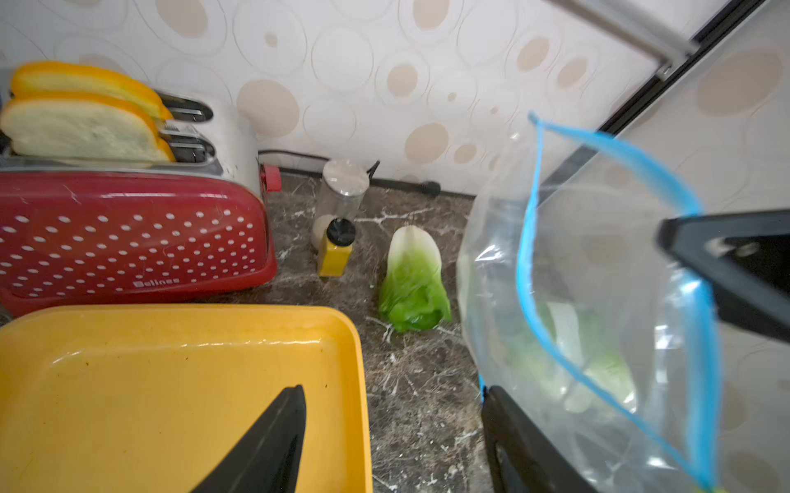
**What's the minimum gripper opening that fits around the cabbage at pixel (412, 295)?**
about 9.9 centimeters

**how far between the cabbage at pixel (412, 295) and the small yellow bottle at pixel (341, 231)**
about 14.7 centimeters

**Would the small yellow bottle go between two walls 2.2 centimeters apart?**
no

